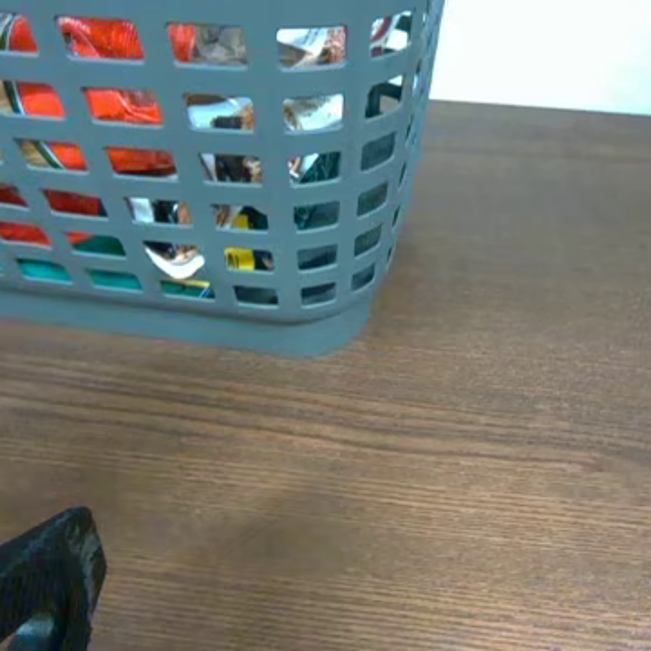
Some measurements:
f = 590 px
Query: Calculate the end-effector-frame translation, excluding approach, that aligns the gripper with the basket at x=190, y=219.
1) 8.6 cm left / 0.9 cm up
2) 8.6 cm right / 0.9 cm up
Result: 1
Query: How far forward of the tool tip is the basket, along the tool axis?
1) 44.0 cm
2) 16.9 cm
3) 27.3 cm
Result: 2
